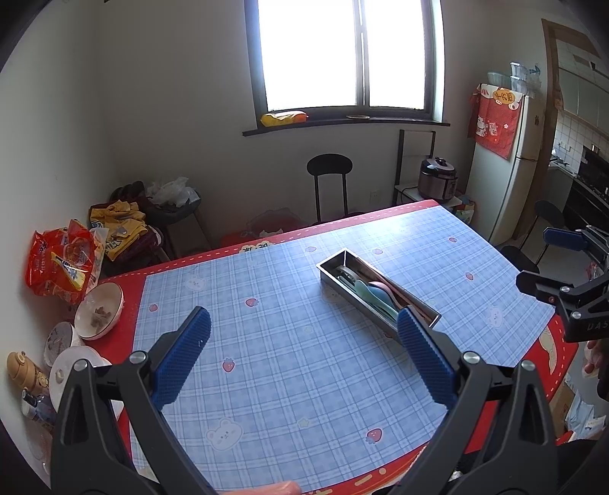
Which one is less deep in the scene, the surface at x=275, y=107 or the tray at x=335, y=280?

tray at x=335, y=280

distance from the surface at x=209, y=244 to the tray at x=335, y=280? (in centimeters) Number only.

103.4

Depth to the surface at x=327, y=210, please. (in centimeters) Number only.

153.7

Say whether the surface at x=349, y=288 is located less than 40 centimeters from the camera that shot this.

no

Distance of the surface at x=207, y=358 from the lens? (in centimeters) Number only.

39.6

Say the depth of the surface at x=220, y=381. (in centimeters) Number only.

35.9

